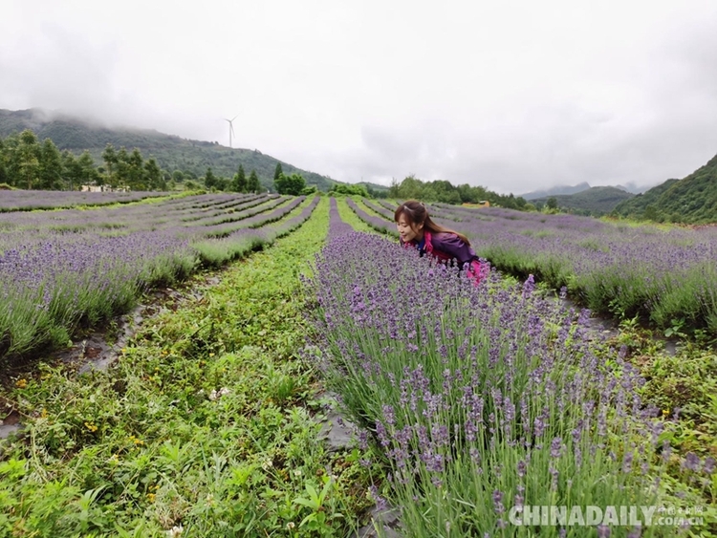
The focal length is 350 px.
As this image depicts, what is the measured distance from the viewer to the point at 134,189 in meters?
48.1

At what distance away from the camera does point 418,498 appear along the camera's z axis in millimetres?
1139

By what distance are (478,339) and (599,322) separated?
2.55 metres

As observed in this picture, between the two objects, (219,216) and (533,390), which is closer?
(533,390)

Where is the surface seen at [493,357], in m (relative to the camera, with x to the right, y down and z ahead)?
(0.62, 0.41, 1.59)

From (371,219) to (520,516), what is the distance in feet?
58.6

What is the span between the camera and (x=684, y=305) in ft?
9.43

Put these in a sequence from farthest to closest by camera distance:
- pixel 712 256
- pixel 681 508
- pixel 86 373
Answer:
pixel 712 256 > pixel 86 373 > pixel 681 508

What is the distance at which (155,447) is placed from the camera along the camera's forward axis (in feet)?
6.26

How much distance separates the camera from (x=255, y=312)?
4.11m

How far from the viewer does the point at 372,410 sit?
5.80 feet

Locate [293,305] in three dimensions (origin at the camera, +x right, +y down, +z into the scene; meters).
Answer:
(-0.77, 0.44, 4.17)

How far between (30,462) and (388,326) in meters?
1.88

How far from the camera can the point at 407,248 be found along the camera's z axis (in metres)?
4.31

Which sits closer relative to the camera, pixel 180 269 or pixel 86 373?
pixel 86 373

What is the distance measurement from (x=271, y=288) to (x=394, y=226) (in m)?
9.21

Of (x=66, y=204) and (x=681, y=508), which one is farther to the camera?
(x=66, y=204)

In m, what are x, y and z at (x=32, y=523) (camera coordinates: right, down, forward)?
(-1.14, 0.89, 1.22)

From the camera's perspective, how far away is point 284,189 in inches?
2808

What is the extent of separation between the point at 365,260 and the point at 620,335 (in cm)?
255

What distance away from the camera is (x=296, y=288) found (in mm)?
4910

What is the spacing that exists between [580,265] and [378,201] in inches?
1521

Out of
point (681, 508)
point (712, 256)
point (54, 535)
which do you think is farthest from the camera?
point (712, 256)
